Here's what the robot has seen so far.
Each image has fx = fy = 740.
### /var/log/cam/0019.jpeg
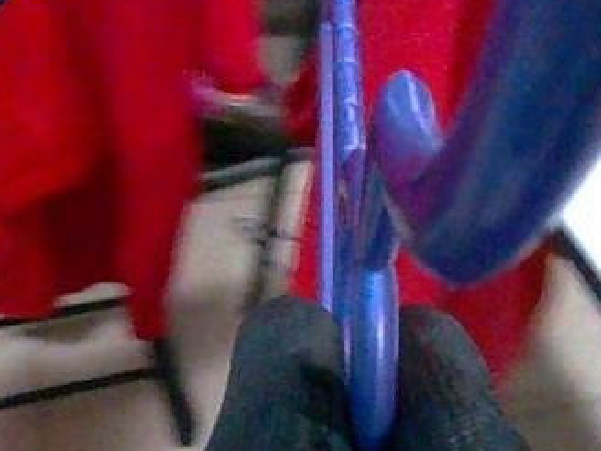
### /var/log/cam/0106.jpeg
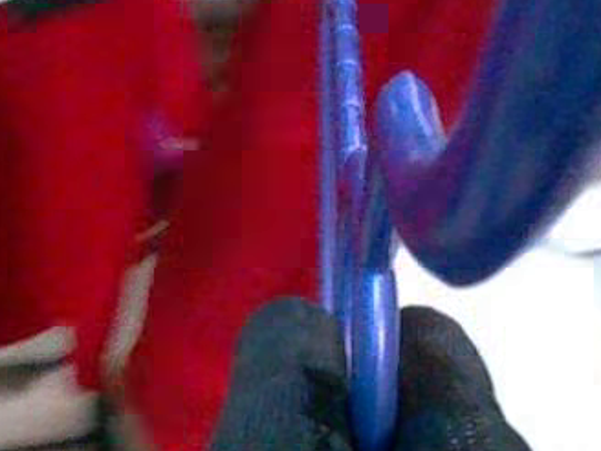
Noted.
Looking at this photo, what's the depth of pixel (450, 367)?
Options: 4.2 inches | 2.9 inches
2.9 inches
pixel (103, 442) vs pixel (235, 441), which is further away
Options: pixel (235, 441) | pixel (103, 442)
pixel (103, 442)
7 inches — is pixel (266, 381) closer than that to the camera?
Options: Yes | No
Yes
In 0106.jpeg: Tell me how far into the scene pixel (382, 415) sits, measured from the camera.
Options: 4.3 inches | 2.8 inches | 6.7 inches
2.8 inches
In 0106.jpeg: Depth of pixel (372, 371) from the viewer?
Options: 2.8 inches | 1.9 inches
2.8 inches
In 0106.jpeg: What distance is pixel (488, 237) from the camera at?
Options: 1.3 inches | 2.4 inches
2.4 inches
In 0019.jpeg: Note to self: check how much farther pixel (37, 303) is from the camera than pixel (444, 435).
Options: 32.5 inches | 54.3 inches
32.5 inches
